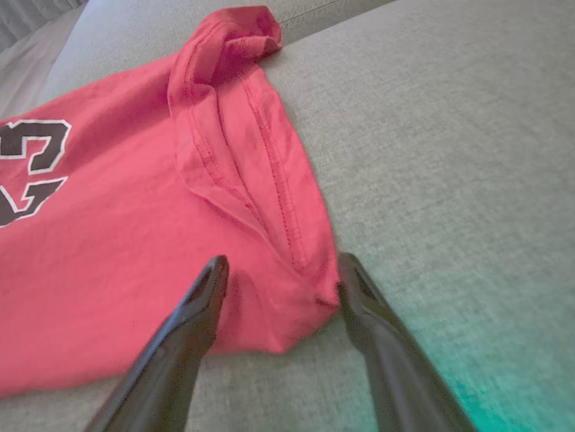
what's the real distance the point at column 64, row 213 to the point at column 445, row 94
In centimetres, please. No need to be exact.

19 cm

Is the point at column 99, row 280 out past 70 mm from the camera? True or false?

true

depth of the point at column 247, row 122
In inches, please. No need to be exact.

6 in

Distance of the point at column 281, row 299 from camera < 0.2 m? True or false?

true

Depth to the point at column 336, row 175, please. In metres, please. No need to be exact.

0.13 m

